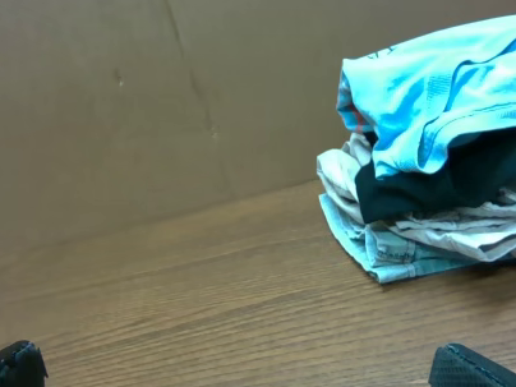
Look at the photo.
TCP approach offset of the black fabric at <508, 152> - 20.9 centimetres
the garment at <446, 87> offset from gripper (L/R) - Right 15.9 centimetres
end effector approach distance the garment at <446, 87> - 25.5 centimetres
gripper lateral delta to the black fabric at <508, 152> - Right 19.0 centimetres
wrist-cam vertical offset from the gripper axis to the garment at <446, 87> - Up 2.8 centimetres
